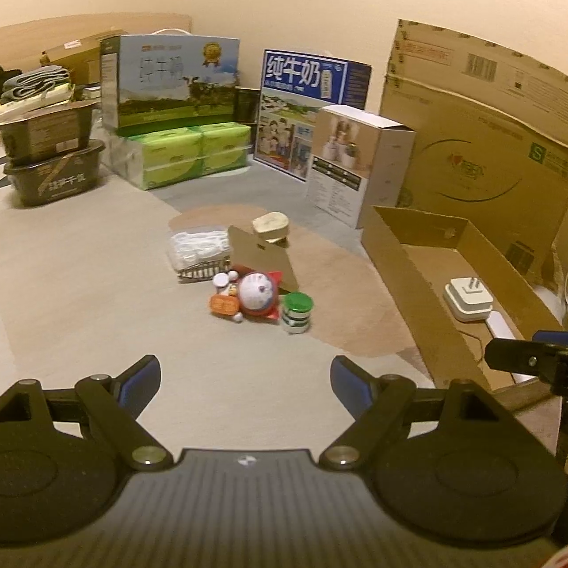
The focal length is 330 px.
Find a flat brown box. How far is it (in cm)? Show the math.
Position in the image: (264, 260)
Endpoints: (229, 240), (296, 278)
Size in pixels = √((296 − 229)² + (278 − 240)²) = 77 px
Actual size ≈ 9.3 cm
Depth = focal length × actual size / size in pixels = 330 × 9.3 / 77 = 39.9 cm
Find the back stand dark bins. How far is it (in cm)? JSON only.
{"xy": [51, 150], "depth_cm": 47.8}
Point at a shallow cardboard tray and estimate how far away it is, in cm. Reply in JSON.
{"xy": [400, 274], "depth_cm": 37.4}
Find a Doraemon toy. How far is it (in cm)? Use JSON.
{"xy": [257, 292], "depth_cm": 32.6}
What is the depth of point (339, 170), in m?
0.514
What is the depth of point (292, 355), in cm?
31.4
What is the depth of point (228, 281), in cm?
34.3
